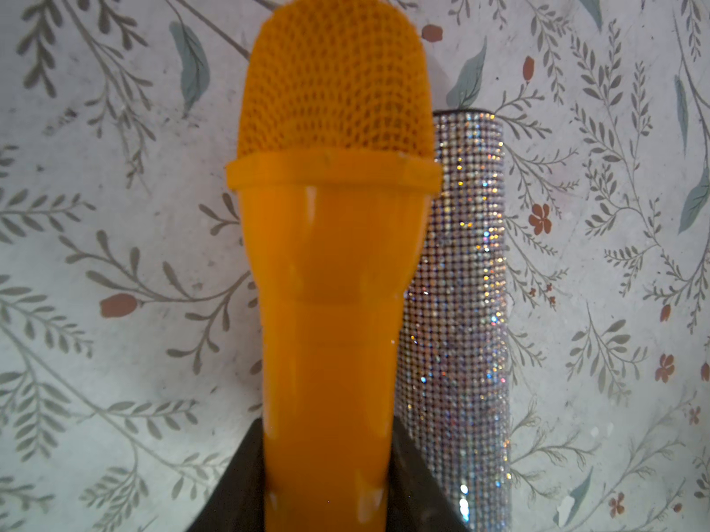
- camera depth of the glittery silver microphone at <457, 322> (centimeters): 9.8
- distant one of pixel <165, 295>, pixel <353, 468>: pixel <165, 295>
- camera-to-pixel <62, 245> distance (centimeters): 8.4
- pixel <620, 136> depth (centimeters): 16.1
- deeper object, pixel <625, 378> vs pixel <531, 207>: pixel <625, 378>
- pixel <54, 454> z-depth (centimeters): 8.8
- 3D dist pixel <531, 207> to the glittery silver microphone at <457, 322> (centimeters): 8.0
